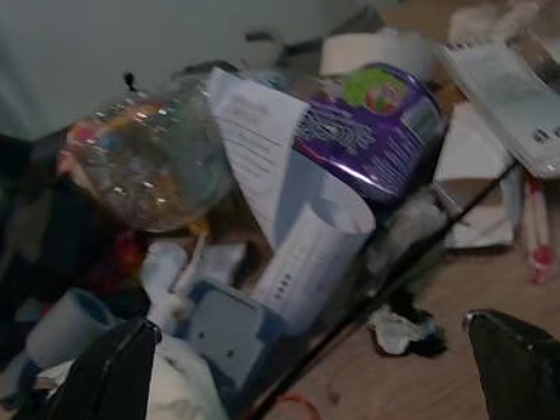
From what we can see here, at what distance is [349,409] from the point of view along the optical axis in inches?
8.03

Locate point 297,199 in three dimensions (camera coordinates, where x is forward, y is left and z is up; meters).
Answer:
(0.236, -0.007, 0.004)

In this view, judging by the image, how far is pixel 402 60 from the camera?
1.062ft

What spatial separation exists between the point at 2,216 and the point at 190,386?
0.483ft

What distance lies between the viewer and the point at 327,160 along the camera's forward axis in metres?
0.272

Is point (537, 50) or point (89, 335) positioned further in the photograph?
point (537, 50)

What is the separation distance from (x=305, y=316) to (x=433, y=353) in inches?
1.96

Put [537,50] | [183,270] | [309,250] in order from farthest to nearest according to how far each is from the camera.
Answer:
[537,50] → [183,270] → [309,250]

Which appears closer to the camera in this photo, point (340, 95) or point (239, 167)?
point (239, 167)

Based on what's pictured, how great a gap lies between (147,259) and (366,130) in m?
0.124

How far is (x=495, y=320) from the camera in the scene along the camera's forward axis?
98 mm

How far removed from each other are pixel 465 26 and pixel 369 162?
0.594ft

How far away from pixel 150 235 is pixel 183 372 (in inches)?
4.86

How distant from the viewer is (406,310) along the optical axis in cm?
22.3

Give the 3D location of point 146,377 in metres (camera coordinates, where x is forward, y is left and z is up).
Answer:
(0.099, 0.023, -0.029)

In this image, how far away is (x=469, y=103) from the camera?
1.003ft

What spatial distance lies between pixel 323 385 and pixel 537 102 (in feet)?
0.573

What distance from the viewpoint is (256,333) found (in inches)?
8.60

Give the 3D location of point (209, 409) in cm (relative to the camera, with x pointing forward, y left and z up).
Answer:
(18.1, 2.3, -6.3)

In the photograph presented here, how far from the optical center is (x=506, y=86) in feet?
0.993

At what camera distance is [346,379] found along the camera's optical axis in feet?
0.706

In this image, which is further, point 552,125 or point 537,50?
point 537,50

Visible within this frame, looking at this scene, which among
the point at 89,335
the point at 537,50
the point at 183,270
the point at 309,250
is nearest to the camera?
the point at 309,250
